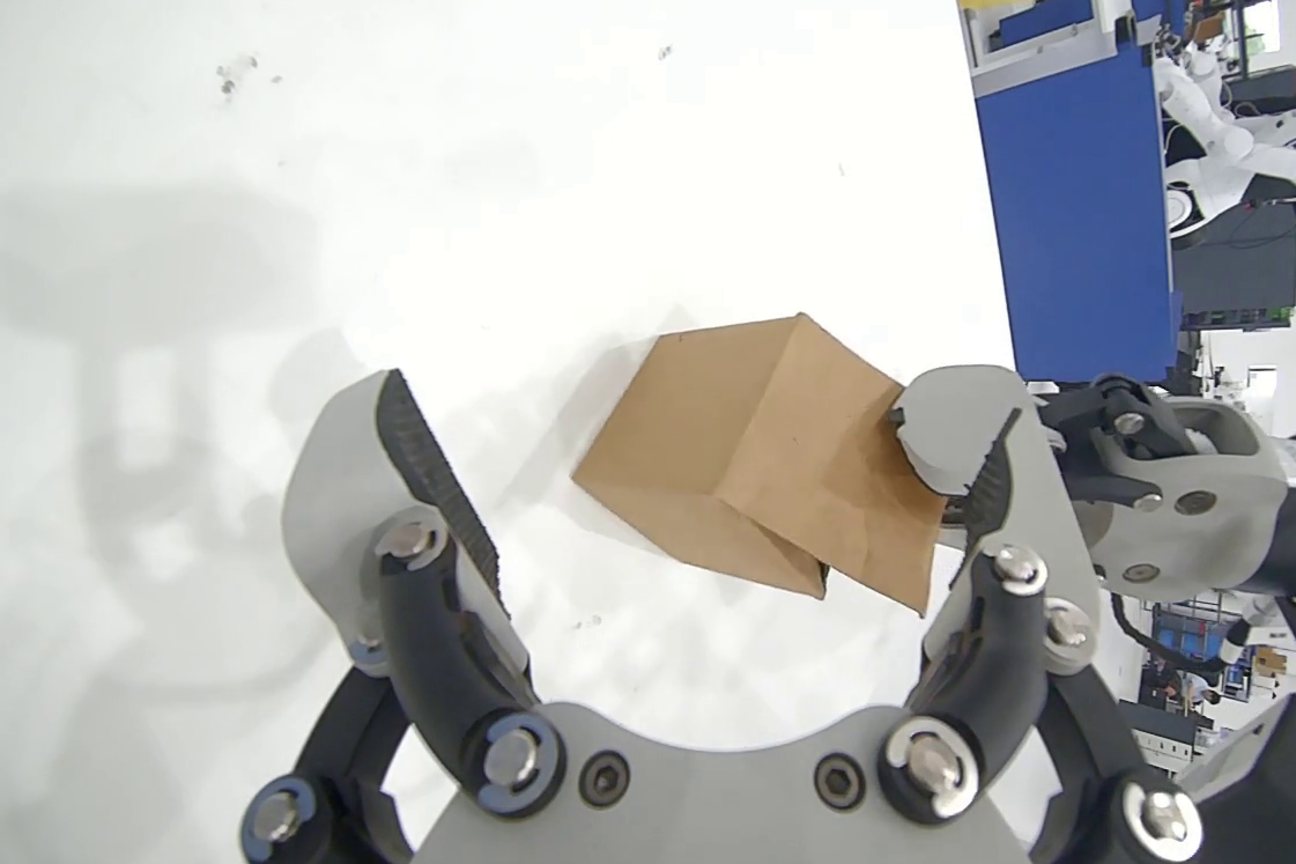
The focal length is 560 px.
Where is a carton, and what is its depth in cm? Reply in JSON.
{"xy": [742, 450], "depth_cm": 17.2}
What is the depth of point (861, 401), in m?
0.198
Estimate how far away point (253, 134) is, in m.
0.147
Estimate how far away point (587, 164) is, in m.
0.229
